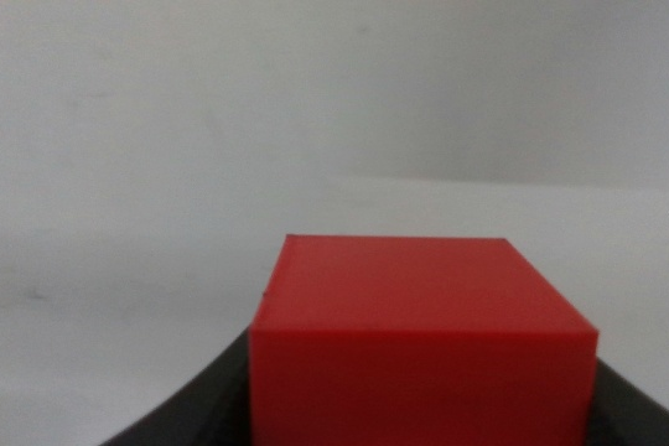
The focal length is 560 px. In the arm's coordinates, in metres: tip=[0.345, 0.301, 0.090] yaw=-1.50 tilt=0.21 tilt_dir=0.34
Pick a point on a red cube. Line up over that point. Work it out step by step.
Red cube: at (420, 341)
Going straight down, the gripper lands at: (399, 371)
Error right in the image ≈ 0.004 m
Error up in the image ≈ 0.015 m
Image right, in the arm's axes = (cos(yaw), sin(yaw)) = (cos(-1.50), sin(-1.50)) = (0.071, -0.997)
Image up, in the arm's axes = (-sin(yaw), cos(yaw)) = (0.997, 0.071)
Move = error right × image right + error up × image up = 0.004 × (0.071, -0.997) + 0.015 × (0.997, 0.071) = (0.015, -0.003) m
Target = tip + move = (0.345, 0.301) + (0.015, -0.003) = (0.360, 0.298) m
Length of the move = √(0.015² + (-0.003)²) = 0.015 m
Lined up before moving (within 0.02 m)? 0.015 < 0.02, so yes
